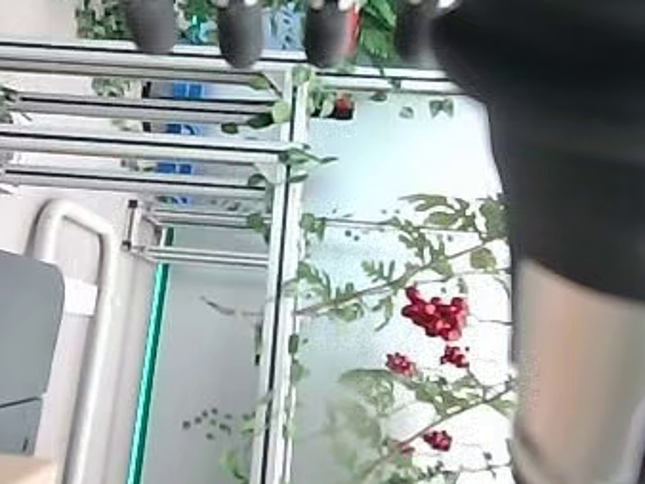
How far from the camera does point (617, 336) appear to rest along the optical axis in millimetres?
71

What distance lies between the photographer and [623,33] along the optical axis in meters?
0.05

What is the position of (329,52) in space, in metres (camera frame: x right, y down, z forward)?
(0.002, -0.059, 0.183)

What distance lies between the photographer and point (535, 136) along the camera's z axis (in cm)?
6.5

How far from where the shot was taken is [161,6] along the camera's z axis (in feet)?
0.52

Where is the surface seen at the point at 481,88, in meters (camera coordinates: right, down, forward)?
(0.018, -0.018, 0.068)

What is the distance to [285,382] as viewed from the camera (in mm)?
820

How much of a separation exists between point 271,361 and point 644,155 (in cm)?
79.0

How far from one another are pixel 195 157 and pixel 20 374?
1.512ft

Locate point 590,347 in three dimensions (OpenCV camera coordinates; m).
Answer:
(0.033, 0.013, 0.073)

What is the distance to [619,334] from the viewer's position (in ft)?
0.23

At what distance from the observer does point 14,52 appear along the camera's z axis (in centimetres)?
94.9

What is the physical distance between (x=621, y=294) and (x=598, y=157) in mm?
17

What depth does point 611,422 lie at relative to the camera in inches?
3.04

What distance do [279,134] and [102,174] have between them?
43.2cm

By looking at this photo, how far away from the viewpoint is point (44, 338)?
1.962 feet
